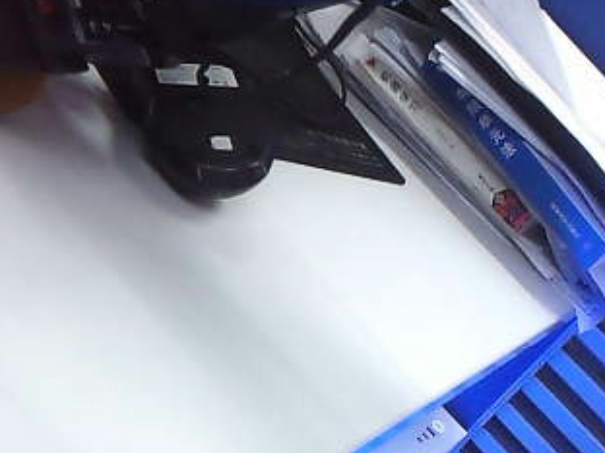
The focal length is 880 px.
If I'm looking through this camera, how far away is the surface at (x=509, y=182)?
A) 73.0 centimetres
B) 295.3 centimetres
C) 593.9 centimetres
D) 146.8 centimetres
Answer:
A
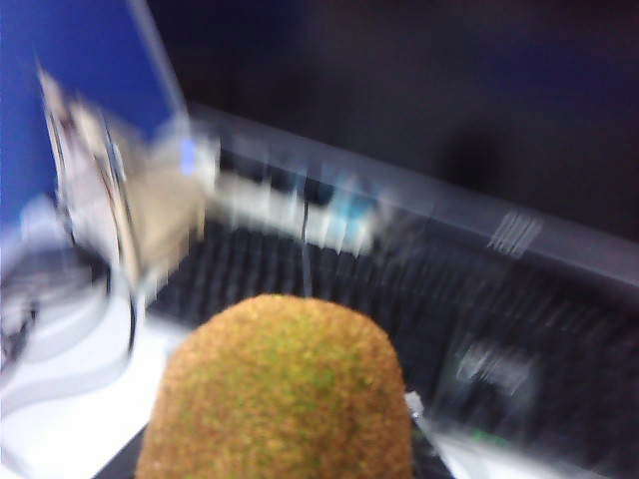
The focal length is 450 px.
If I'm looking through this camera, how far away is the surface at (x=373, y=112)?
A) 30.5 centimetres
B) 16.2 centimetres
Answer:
A
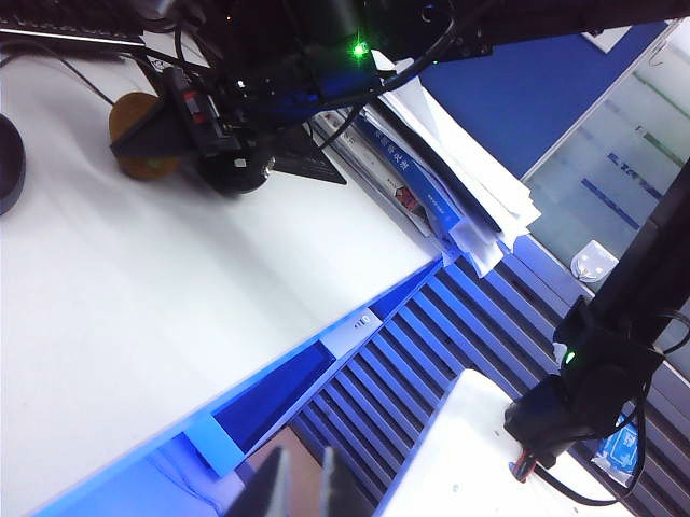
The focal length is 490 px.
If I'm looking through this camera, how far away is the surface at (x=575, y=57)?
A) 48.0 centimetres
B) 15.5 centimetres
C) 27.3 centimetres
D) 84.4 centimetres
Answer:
D
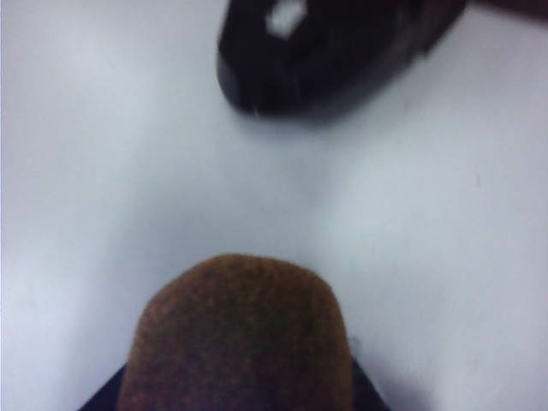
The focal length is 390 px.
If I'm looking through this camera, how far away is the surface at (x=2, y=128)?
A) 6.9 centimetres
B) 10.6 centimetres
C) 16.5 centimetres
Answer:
C
